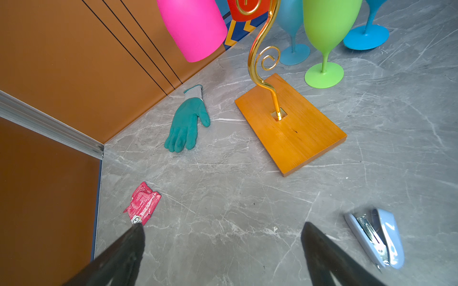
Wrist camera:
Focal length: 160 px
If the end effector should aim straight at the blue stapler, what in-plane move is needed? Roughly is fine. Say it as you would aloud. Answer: right by one hundred ninety-one millimetres; down by one hundred millimetres
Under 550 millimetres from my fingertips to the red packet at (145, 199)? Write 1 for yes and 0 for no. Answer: 1
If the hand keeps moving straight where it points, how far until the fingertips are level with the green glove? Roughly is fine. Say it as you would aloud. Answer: three hundred forty-two millimetres
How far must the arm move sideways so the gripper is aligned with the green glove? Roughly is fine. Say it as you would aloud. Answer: left by one hundred three millimetres
